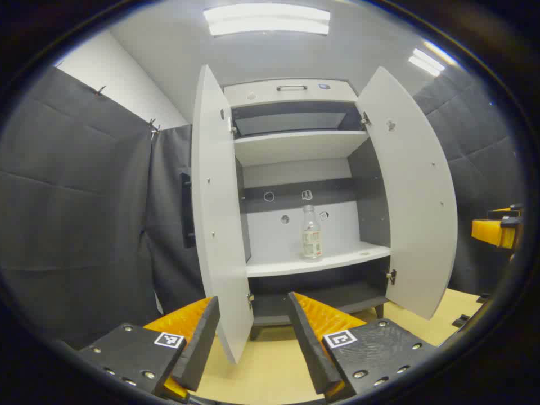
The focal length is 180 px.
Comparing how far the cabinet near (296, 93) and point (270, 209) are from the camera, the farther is point (270, 209).
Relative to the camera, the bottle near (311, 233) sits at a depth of 57.9 centimeters.
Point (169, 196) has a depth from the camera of 117.0 centimeters.
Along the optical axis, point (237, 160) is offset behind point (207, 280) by 45.5 centimeters.
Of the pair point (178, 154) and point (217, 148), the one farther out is point (178, 154).
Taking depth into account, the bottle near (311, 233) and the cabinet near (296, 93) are 60.0 centimeters apart.
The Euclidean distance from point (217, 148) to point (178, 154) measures 114.1 centimeters.
